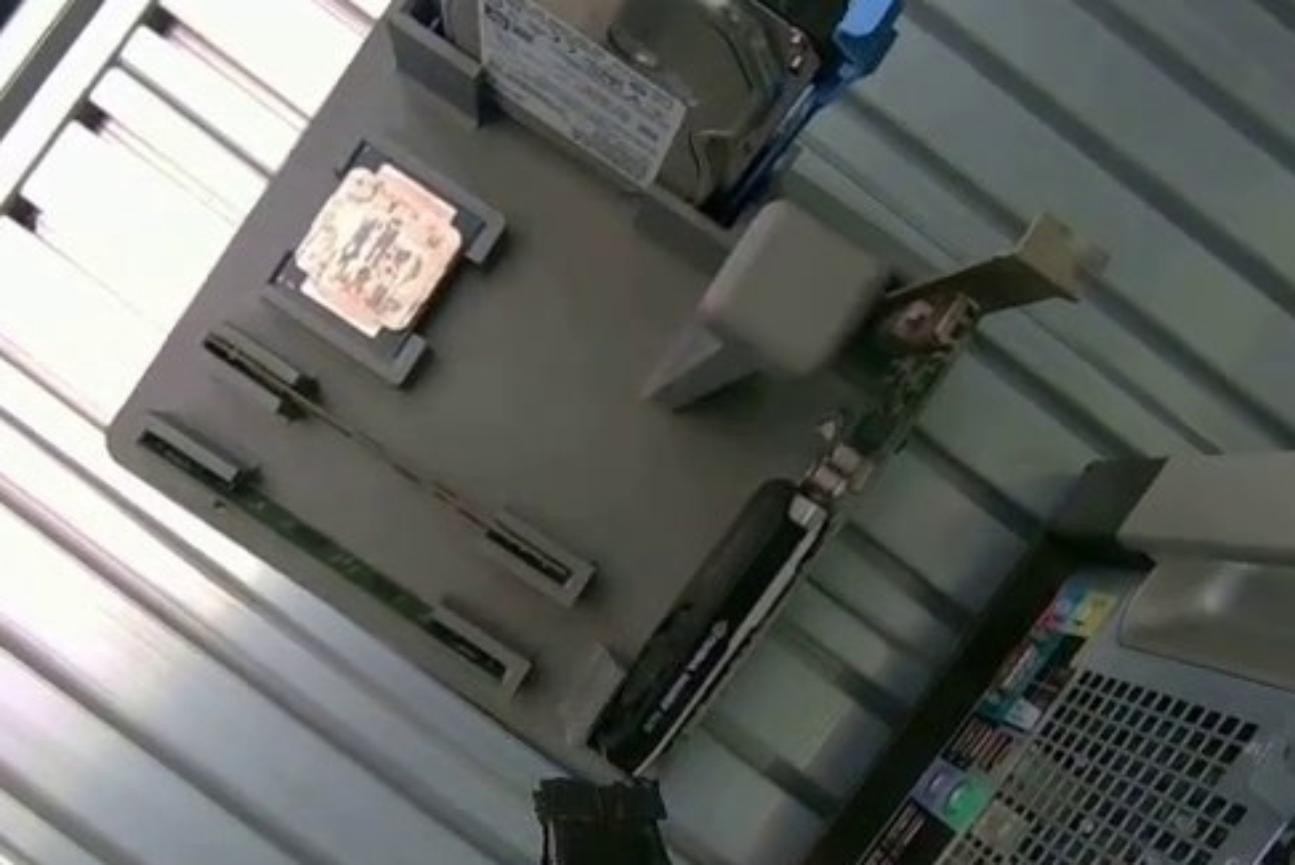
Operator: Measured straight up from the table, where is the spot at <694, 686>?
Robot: 8.0 cm
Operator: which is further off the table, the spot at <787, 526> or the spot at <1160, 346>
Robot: The spot at <787, 526>
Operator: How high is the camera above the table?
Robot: 35.7 cm
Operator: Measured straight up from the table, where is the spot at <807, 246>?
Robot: 14.4 cm
